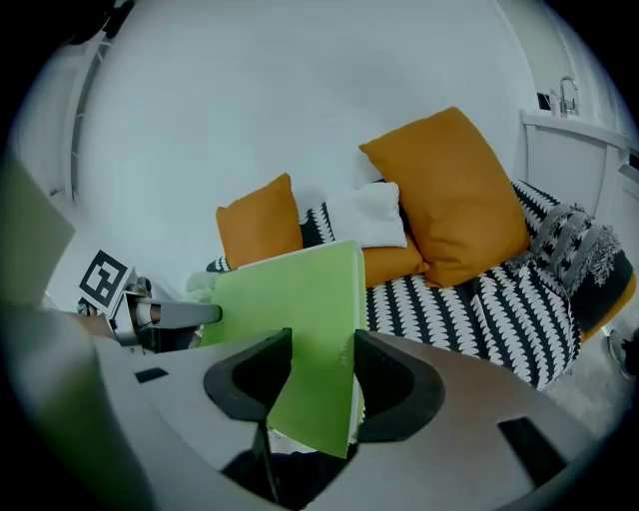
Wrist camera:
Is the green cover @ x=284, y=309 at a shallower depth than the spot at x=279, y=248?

yes

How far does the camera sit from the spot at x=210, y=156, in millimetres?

approx. 472 mm

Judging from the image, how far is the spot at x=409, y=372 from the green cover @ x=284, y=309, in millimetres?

approx. 98 mm

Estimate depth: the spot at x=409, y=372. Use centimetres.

approx. 4.4 cm

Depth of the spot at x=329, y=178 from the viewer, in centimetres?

approx. 52.2 cm

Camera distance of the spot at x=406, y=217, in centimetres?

approx. 41.3 cm

